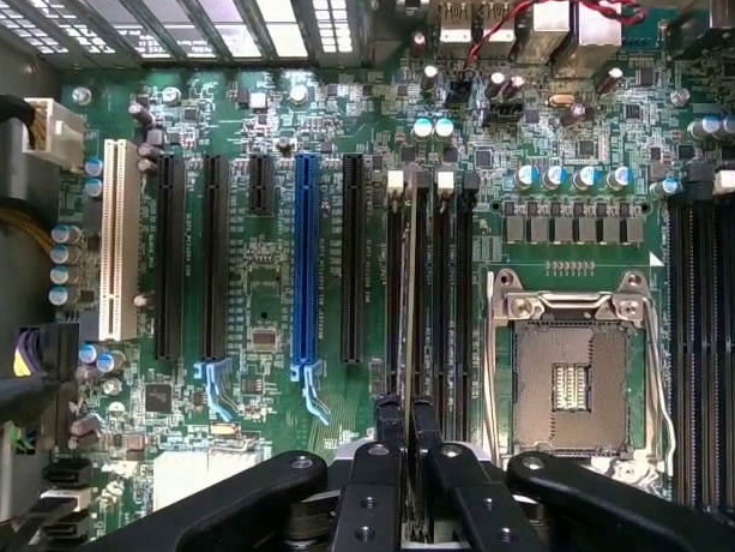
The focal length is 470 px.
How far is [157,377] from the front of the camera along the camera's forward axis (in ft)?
0.689

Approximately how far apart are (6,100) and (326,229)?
0.124 m

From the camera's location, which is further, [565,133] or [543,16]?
[565,133]

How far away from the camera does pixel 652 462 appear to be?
20.1cm

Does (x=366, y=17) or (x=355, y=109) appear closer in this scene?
(x=366, y=17)

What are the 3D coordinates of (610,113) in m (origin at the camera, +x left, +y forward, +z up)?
(-0.109, 0.210, 0.073)

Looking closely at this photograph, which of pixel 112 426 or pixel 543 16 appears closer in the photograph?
pixel 543 16

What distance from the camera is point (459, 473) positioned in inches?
3.95

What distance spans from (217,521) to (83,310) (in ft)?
0.553

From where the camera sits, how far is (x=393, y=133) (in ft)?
0.695

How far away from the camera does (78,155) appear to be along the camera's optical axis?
0.209 meters

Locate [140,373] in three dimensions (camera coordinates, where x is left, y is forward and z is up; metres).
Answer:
(0.102, 0.210, -0.044)

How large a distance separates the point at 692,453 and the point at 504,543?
17.9 cm

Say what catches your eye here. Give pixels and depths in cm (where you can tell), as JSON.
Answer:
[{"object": "thin ram", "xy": [409, 289]}, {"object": "CPU socket", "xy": [571, 377], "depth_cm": 20.4}]

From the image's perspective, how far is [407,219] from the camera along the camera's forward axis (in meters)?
0.206

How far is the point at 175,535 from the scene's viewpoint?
0.075 m

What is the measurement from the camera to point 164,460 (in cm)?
19.8

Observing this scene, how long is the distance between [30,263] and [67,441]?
78 mm
